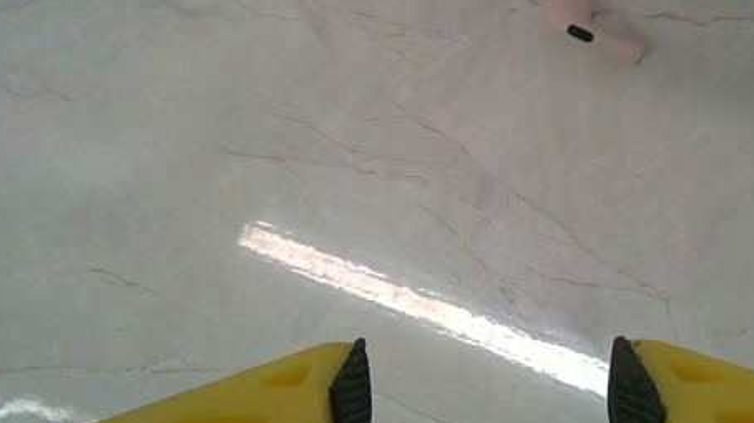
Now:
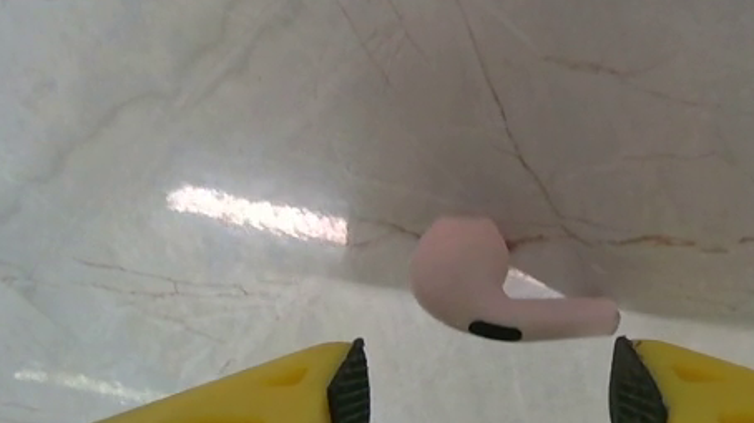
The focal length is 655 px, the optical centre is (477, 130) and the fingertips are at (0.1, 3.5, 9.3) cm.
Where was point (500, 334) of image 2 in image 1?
[582, 35]
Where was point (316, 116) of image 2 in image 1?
out of view
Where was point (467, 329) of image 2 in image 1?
[566, 31]
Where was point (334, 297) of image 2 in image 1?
[490, 40]
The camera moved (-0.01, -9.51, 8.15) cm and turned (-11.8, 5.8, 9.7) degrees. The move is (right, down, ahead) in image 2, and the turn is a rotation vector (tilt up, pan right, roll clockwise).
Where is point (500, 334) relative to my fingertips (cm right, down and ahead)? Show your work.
Match in image 1: (582, 35)
Lens distortion: small
With the camera's turn undone = (582, 35) rotated by (11.8, -5.8, -9.7) degrees = (489, -119)
Shift in y = -119 - 334 = -453 px
Pixels from centre = -119 - 130 = -249 px
Depth = (focal length * move down - pixels from centre * move ahead) / shift = (655 * (-9.51) - (-249) * 8.15) / (-453) = (-6229.05 - (-2029.35)) / (-453) = -4199.7 / (-453) = 9.3 cm
Right of the camera = (x - centre x) * depth / focal length = (500 - 477) * 9.3 / 655 = 0.3 cm
Down from the camera = (y - centre y) * depth / focal length = (334 - 130) * 9.3 / 655 = 2.9 cm
Offset = (right, down, depth) - fingertips = (0.3, 2.9, 9.3) - (0.1, 3.5, 9.3) = (0.2, -0.6, 0.0) cm
Between the fingers? yes
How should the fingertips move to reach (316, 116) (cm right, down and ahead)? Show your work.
Match in image 1: out of view, so can't triangulate
Estimated depth ~ 10.1 cm
Right of the camera = (x - centre x) * depth / focal length = (316 - 477) * 10.1 / 655 = -2.5 cm
Down from the camera = (y - centre y) * depth / focal length = (116 - 130) * 10.1 / 655 = -0.2 cm
Offset = (right, down, depth) - fingertips = (-2.5, -0.2, 10.1) - (0.1, 3.5, 9.3) = (-2.6, -3.7, 0.8) cm
Between the fingers? no
